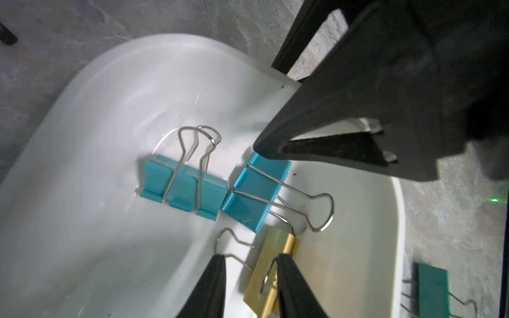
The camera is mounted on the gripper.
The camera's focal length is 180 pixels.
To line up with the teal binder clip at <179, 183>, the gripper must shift left.
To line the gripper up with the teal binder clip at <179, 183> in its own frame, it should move 4.5 centimeters to the left and 2.7 centimeters up.
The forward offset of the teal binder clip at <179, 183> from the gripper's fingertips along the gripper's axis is 3.1 centimeters.
